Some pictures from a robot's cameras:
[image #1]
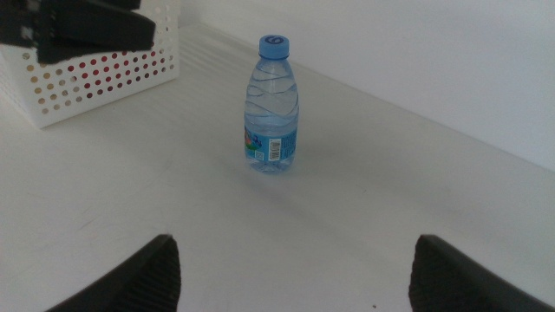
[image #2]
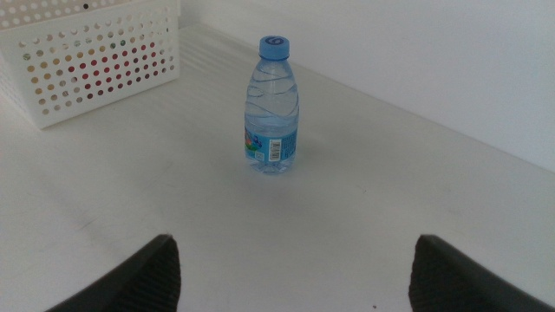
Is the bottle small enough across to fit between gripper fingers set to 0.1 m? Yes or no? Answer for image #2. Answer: Yes
